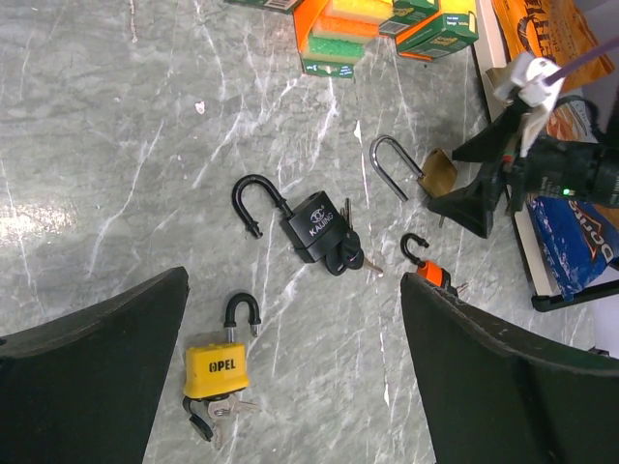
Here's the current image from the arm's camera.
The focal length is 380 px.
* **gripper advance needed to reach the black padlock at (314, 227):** 15 cm
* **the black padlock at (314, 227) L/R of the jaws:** Right
